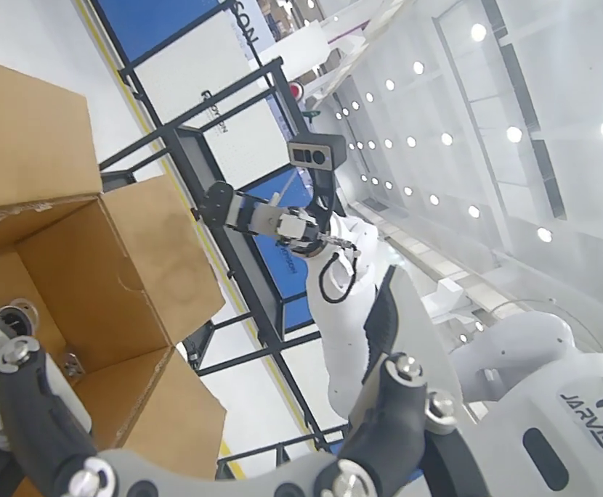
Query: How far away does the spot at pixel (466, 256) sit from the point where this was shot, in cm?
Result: The depth is 673.4 cm.
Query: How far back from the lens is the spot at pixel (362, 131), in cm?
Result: Around 694.8 cm.
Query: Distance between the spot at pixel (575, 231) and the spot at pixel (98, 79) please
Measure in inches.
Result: 224.3 in
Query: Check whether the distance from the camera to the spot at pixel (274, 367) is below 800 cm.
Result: yes
